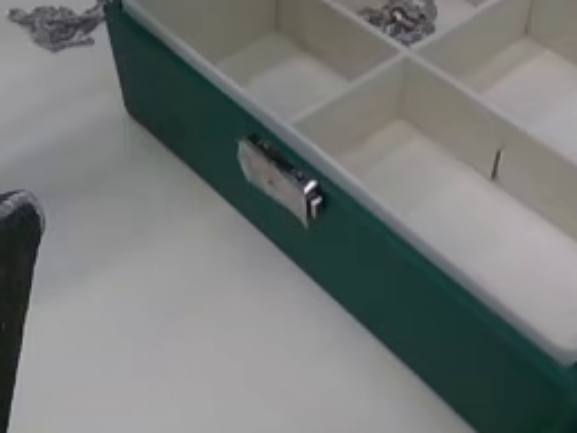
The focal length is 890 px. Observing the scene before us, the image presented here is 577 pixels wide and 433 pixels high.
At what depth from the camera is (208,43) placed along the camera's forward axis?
382 mm

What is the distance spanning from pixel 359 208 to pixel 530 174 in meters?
0.09

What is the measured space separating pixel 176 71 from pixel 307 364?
11.3cm

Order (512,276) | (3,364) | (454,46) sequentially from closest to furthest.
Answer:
(3,364)
(512,276)
(454,46)

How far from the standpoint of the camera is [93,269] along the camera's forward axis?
32.5cm

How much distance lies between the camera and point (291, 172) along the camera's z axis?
27.7cm

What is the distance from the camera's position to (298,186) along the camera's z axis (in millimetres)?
273

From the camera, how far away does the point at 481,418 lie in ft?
0.89

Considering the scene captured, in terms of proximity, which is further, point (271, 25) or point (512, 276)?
point (271, 25)

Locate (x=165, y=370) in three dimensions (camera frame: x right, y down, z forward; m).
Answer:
(-0.041, 0.051, 0.296)

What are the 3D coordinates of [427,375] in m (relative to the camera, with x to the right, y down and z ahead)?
(0.044, 0.050, 0.285)

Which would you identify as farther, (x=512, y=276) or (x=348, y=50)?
(x=348, y=50)

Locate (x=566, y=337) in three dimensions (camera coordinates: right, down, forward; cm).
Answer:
(9.1, 3.9, 29.3)

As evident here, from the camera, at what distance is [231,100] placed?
0.984ft

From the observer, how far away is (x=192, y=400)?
0.949 feet

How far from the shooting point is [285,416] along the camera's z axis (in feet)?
0.93

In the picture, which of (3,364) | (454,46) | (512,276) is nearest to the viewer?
(3,364)

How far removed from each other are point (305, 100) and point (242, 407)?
14.2 cm

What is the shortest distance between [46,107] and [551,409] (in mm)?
251

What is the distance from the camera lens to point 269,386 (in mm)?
291

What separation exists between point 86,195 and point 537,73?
19.8cm

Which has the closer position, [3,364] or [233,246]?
[3,364]
